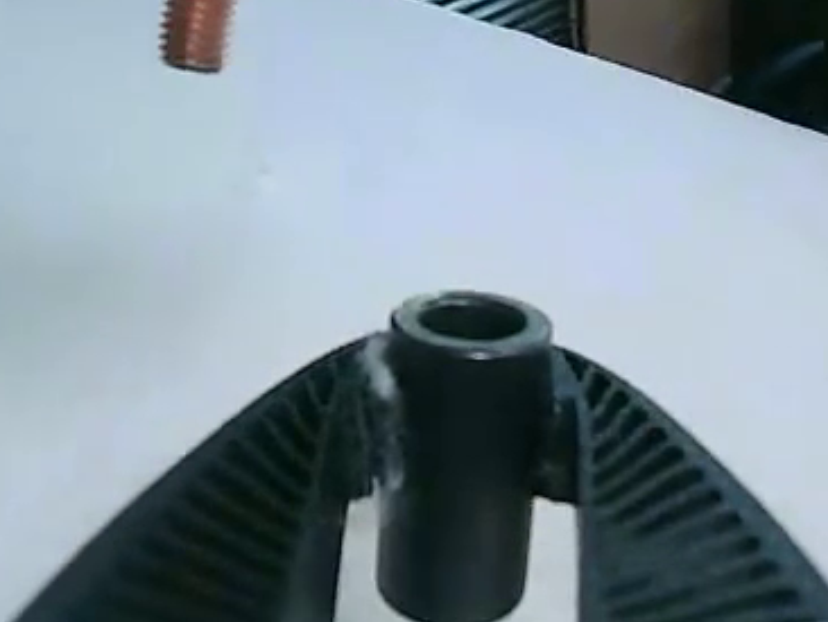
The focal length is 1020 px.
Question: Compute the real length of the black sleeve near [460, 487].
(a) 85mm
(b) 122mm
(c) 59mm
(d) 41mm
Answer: (d)

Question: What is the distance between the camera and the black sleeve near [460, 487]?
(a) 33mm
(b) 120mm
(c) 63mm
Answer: (b)

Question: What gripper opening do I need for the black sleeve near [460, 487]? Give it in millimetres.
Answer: 20mm

